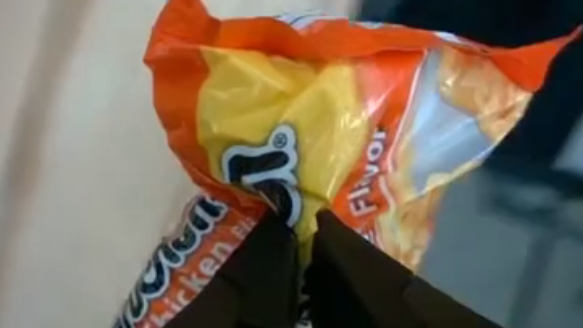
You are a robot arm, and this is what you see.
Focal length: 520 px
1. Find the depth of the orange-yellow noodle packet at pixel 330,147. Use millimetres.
The depth is 98 millimetres.
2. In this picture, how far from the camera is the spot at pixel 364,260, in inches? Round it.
The depth is 3 inches.
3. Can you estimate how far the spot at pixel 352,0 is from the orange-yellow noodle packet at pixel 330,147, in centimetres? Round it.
The distance is about 22 centimetres.
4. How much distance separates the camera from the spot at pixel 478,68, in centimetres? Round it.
Estimated at 11 centimetres.
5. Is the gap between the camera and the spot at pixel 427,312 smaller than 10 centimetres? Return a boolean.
True
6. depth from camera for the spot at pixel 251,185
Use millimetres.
The camera is 97 millimetres from the spot at pixel 251,185.
